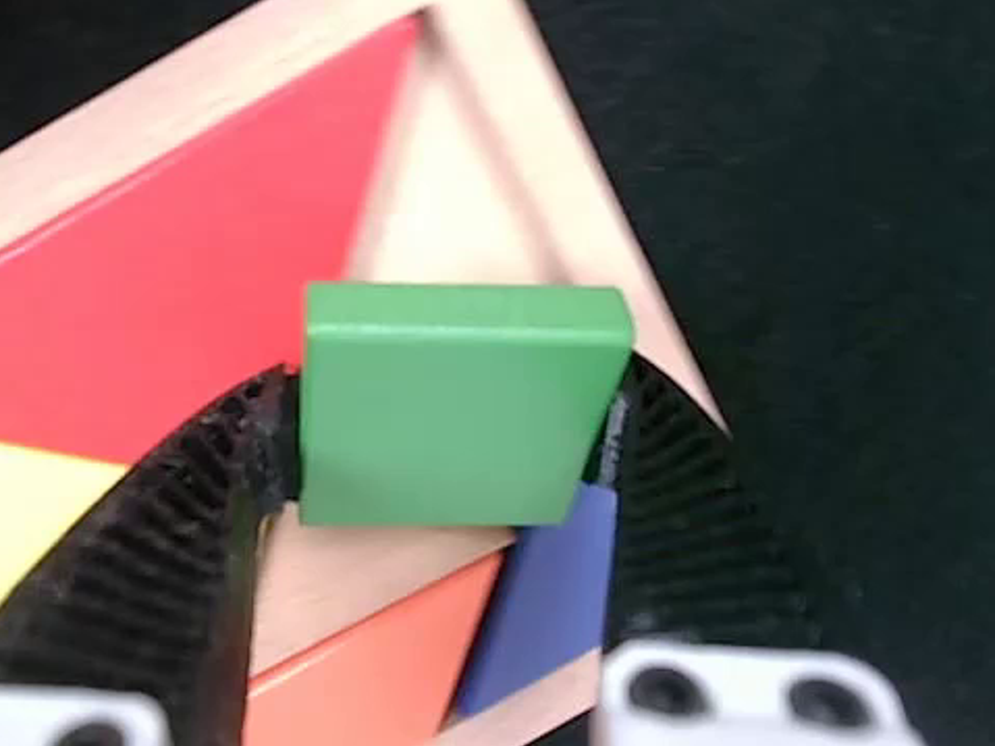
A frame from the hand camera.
In photo terms, if a rope tied to the red triangle at pixel column 98, row 331 is pulled rightwards, does the red triangle at pixel column 98, row 331 move away from the centre or toward the centre?
[A] toward the centre [B] away from the centre
=> [A]
If a pointer landed on the green square at pixel column 453, row 404 when it was meant for the red triangle at pixel column 98, row 331, which direction would correct it, right or left?
[A] left [B] right
=> [A]
